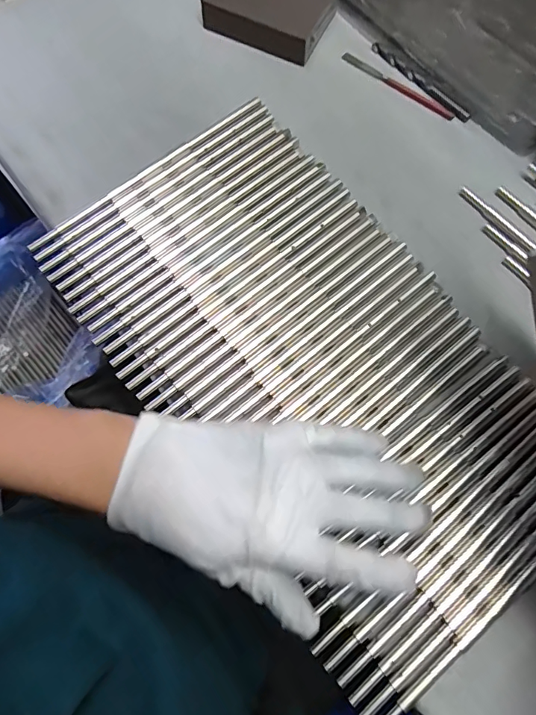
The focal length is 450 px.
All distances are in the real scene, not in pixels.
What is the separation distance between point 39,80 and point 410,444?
42.2cm

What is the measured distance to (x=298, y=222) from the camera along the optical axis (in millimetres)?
335

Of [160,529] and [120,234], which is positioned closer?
[160,529]

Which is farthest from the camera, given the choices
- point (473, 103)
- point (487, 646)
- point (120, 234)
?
point (473, 103)

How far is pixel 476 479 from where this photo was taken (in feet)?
0.927

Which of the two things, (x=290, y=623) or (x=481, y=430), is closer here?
(x=290, y=623)

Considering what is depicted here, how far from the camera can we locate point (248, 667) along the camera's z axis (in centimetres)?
31.7

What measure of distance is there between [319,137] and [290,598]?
0.324m

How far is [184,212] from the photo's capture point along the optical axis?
0.336m

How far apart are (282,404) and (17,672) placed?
0.185 m

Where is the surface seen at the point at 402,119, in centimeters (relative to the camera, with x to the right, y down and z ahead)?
(10.9, -19.3, 36.6)

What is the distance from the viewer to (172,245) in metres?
0.329

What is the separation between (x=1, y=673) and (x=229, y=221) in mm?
284

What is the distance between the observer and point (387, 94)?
37.4 centimetres

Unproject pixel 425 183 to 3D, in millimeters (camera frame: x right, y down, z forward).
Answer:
(121, -134, 347)

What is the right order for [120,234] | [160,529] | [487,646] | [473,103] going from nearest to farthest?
[160,529], [487,646], [120,234], [473,103]

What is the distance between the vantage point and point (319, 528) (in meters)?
0.236

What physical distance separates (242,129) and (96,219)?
0.441ft

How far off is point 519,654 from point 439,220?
285mm

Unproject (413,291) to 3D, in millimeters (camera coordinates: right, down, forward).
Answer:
(103, -47, 319)

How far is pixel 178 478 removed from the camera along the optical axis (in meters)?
0.227

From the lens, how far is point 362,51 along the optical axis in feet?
1.270

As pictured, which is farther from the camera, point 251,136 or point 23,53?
point 23,53
